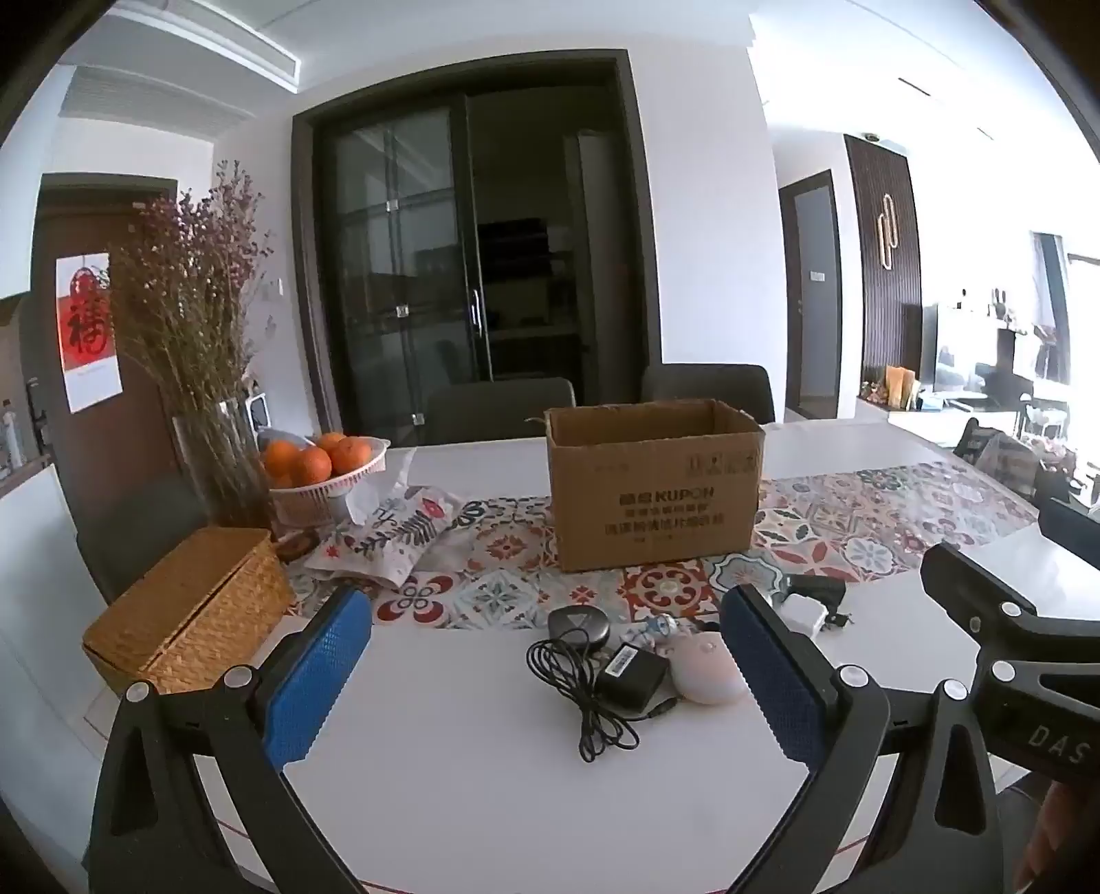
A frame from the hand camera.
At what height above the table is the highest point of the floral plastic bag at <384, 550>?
about 6 centimetres

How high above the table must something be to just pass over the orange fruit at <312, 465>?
about 11 centimetres

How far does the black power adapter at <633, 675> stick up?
about 3 centimetres

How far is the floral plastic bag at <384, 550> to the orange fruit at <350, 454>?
about 26 centimetres

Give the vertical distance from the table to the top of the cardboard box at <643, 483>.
about 15 centimetres

